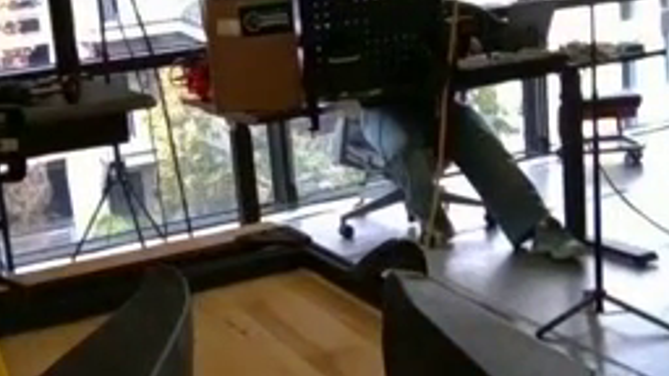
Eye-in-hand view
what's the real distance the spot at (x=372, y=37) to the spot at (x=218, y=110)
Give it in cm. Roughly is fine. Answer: 51 cm or so.
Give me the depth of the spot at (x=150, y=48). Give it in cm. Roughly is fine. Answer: Roughly 360 cm from the viewpoint.
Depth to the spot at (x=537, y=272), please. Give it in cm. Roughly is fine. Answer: The spot at (x=537, y=272) sits about 331 cm away.
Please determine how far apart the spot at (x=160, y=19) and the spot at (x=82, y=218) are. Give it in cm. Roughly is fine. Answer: The distance is about 94 cm.
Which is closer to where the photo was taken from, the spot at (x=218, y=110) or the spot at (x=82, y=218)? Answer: The spot at (x=218, y=110) is in front.
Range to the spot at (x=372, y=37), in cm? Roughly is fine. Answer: Maybe 256 cm.
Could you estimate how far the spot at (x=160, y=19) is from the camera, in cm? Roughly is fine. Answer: 366 cm.
